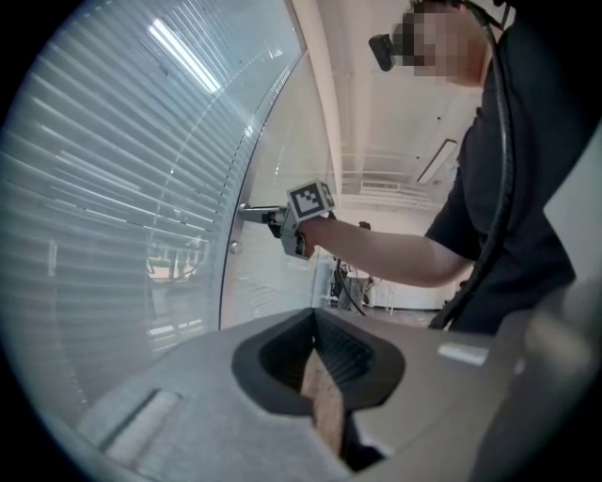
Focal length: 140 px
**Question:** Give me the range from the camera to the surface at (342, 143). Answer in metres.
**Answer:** Depth: 2.32 m.

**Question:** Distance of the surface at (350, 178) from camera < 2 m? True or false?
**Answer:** False.

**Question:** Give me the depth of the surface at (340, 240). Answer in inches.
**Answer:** The surface at (340, 240) sits about 11 in away.

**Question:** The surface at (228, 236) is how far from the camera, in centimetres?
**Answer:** Roughly 33 cm from the viewpoint.

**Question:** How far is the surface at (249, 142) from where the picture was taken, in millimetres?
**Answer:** 349 mm.

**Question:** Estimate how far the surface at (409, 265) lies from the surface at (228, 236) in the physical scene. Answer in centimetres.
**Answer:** 40 cm or so.

